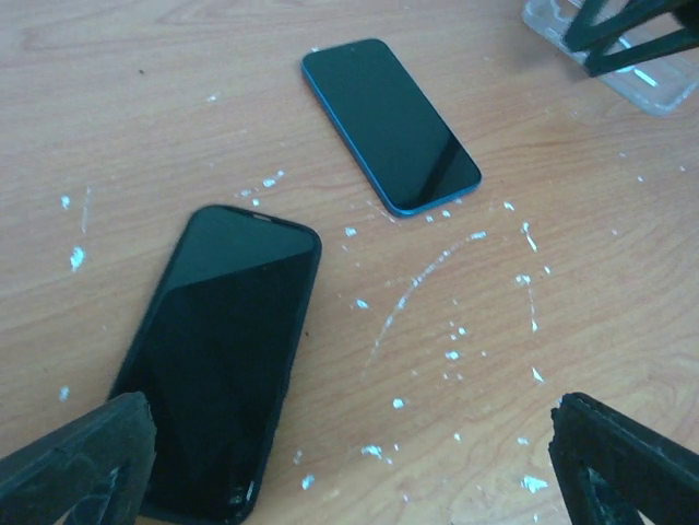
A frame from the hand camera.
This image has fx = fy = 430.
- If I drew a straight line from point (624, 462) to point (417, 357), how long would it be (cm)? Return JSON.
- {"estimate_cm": 16.0}
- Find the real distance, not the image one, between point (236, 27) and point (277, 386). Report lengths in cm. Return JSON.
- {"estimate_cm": 27.3}
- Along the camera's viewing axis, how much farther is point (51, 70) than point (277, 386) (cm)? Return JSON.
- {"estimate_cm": 8.0}
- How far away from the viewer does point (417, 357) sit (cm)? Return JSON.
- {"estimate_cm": 22.8}
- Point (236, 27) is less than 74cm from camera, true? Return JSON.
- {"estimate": true}
